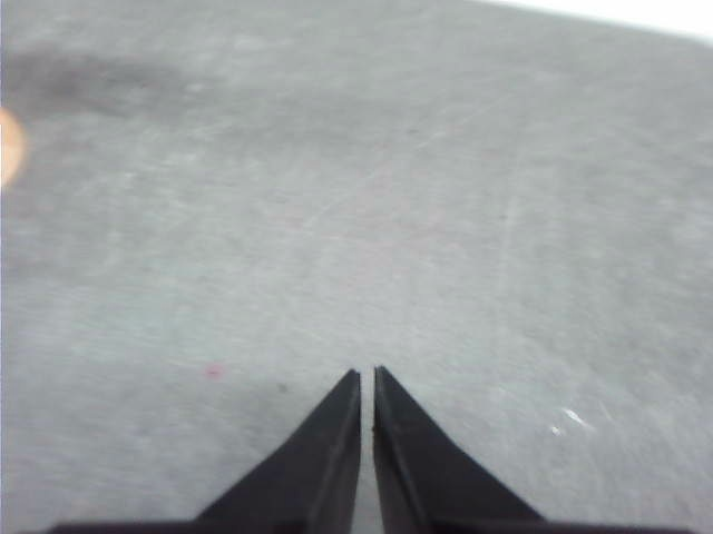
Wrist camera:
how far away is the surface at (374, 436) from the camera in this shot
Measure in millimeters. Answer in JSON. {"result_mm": 114}
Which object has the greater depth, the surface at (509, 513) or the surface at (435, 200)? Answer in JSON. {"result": "surface at (435, 200)"}
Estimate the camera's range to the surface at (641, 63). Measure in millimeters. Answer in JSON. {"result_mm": 577}
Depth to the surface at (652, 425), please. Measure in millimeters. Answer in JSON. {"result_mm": 275}
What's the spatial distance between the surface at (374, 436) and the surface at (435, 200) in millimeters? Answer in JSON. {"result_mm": 279}
